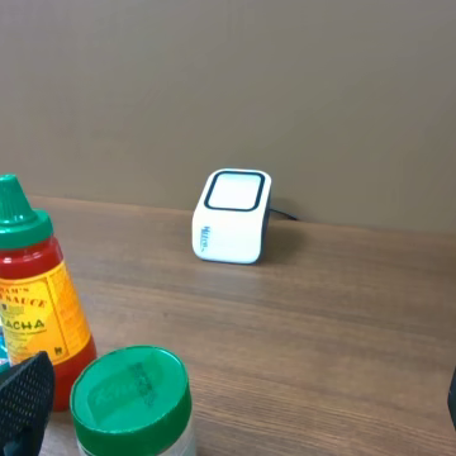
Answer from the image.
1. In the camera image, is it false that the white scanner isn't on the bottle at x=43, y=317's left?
no
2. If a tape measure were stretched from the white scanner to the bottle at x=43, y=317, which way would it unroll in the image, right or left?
left
